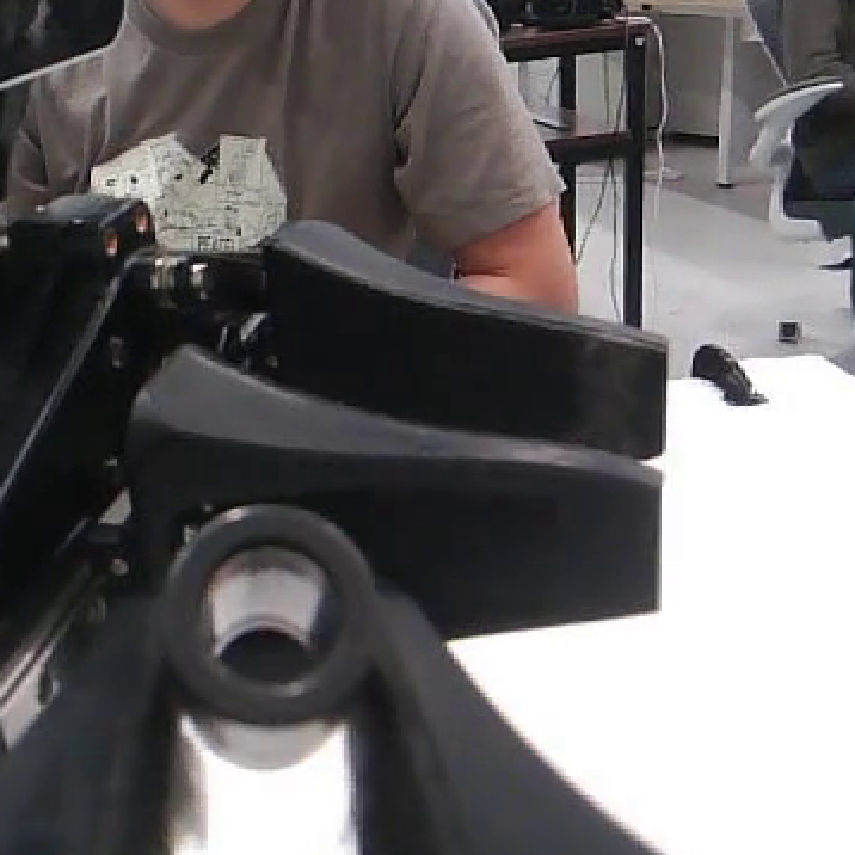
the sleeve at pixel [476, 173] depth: 28.6 in
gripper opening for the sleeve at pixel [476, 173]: 3.1 in
